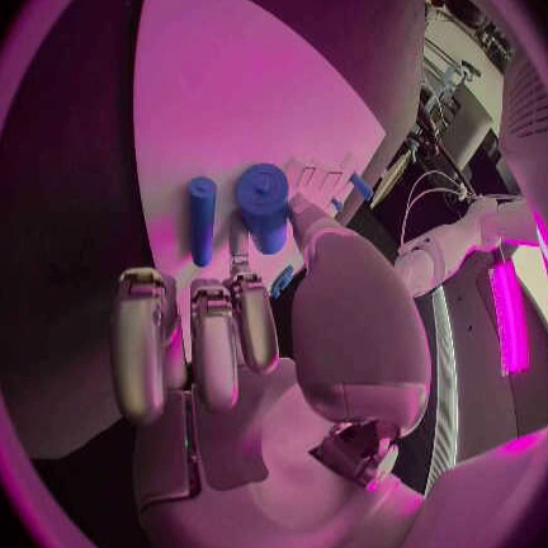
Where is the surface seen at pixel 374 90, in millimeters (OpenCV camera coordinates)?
(114, -166, 128)

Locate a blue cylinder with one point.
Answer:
(263, 207)

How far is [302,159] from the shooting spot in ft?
0.440

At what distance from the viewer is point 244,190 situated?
10.4cm

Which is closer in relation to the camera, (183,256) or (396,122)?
(183,256)

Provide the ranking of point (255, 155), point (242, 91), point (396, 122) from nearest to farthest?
point (242, 91), point (255, 155), point (396, 122)

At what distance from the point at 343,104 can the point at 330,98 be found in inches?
1.00

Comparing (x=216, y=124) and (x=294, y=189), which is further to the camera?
(x=294, y=189)

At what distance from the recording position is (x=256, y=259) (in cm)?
20.5

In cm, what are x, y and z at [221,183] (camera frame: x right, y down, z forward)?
(-3.2, -4.4, 9.5)

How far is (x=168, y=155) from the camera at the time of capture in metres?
0.060

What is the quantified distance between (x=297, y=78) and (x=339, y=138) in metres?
0.098

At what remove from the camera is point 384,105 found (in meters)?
0.168

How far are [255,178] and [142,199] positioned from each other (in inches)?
2.69

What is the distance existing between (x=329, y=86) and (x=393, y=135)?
1.257 ft

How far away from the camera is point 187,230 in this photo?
0.325 feet

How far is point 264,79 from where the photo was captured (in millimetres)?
64

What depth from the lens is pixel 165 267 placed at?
103 mm
